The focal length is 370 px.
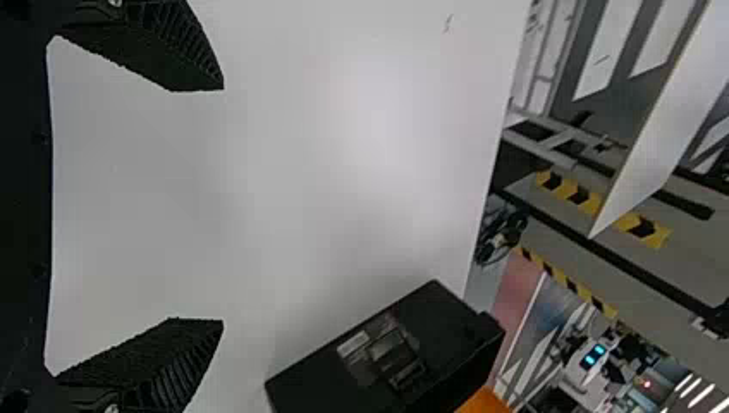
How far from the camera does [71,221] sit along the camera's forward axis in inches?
10.66

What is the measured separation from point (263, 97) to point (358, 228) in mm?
215

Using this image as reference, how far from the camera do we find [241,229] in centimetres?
36.5

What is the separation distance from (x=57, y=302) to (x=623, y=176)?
1.291 m

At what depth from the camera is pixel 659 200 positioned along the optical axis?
1957 mm

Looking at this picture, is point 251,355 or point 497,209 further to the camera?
point 497,209

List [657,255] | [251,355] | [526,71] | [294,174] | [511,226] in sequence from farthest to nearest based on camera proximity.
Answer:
[511,226] > [657,255] > [526,71] > [251,355] > [294,174]

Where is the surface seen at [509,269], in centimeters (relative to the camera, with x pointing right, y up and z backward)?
(130.4, -57.9, -334.3)

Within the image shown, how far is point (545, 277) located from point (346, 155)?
171.18 inches

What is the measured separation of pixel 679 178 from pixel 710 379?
1131 millimetres

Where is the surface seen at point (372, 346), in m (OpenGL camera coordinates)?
(0.011, -0.203, -0.533)

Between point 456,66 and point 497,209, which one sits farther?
point 497,209

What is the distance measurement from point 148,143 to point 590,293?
2.810m

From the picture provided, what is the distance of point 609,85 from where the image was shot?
8.050ft

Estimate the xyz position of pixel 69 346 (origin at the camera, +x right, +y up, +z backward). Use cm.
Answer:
(-25.6, -12.3, -32.0)

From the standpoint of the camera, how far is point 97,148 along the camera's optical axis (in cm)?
25.7

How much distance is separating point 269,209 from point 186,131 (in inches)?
4.48

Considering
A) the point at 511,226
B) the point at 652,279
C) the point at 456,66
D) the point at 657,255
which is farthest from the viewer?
the point at 511,226

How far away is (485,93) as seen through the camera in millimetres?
485

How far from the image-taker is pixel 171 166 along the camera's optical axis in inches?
11.58

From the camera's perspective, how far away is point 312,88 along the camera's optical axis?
33.3cm

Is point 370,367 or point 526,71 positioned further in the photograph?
point 526,71

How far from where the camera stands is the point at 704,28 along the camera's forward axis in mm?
849
